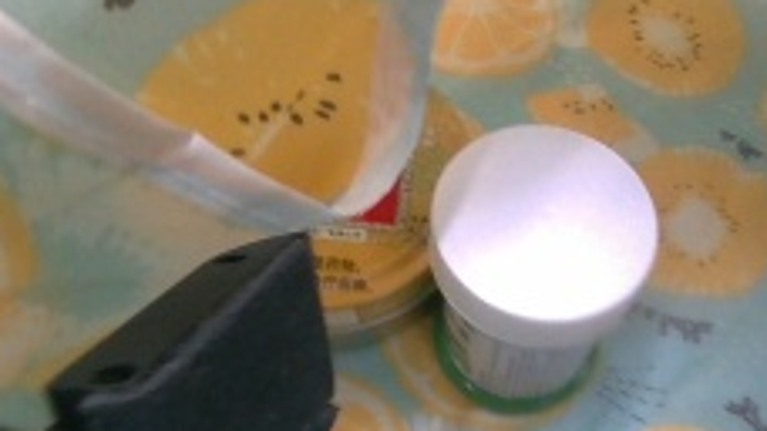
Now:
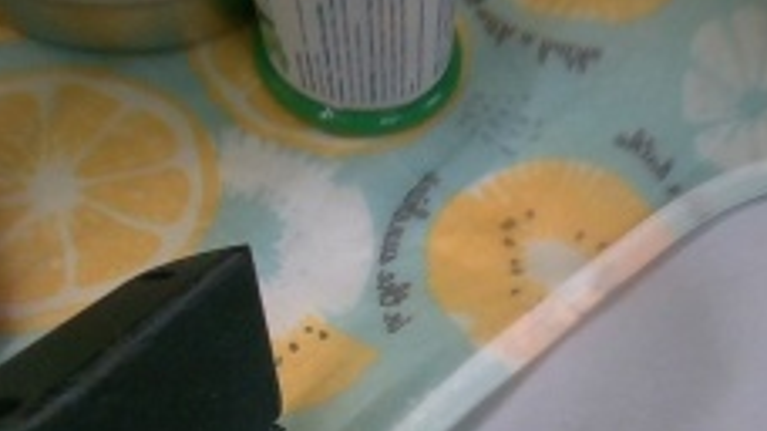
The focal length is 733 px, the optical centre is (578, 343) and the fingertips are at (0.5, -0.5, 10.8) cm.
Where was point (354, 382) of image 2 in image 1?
out of view
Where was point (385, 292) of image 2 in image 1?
out of view
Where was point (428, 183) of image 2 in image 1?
out of view
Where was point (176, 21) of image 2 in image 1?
[379, 330]
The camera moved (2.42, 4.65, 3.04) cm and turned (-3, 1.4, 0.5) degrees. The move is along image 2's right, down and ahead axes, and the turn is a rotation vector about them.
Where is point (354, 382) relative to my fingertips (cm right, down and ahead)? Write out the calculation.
Match in image 1: out of view, so can't triangulate
Depth ≈ 11.9 cm
Right of the camera = (x - centre x) * depth / focal length = (354 - 578) * 11.9 / 733 = -3.6 cm
Down from the camera = (y - centre y) * depth / focal length = (382 - 343) * 11.9 / 733 = 0.6 cm
From the fingertips = (right, down, depth) - fingertips = (-3.6, 0.6, 11.9) - (0.5, -0.5, 10.8) = (-4.1, 1.1, 1.1) cm
Between the fingers? maybe
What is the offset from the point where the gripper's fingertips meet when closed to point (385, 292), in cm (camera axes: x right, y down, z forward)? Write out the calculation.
Match in image 1: out of view, so can't triangulate
Depth ≈ 12.7 cm
Right of the camera = (x - centre x) * depth / focal length = (385 - 578) * 12.7 / 733 = -3.3 cm
Down from the camera = (y - centre y) * depth / focal length = (292 - 343) * 12.7 / 733 = -0.9 cm
From the fingertips = (right, down, depth) - fingertips = (-3.3, -0.9, 12.7) - (0.5, -0.5, 10.8) = (-3.8, -0.4, 1.9) cm
Between the fingers? no
